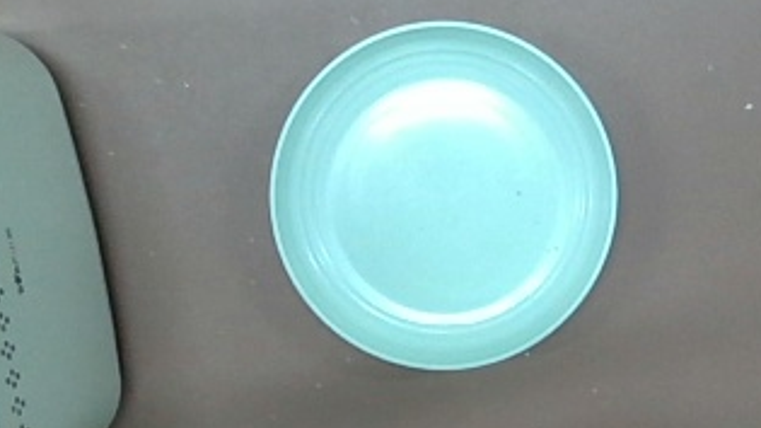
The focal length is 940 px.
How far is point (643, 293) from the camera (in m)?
0.573
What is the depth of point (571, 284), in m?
0.553
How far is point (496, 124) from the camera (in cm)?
54.8
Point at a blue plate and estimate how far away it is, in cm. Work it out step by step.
Pixel: (443, 182)
Opposite edges: (271, 195), (617, 195)
Apparent size = 617 - 271 = 346 px
True size ≈ 20.0 cm
Distance from the camera = focal length · true size / apparent size = 940 · 20.0 / 346 = 54.3 cm
